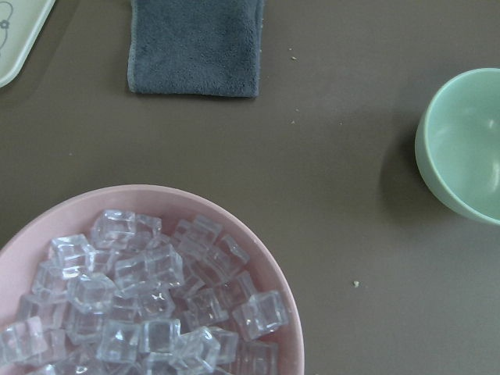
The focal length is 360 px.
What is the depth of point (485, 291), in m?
0.32
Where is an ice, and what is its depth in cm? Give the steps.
Position in the image: (259, 316)
Edge pixels: (252, 295), (267, 332)
Size in the image = √((267 - 252)² + (332 - 295)²) = 40 px
True size ≈ 2.4 cm
Distance from the camera = focal length × true size / size in the image = 360 × 2.4 / 40 = 21.6 cm
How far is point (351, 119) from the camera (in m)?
0.35
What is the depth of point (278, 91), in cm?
35.5
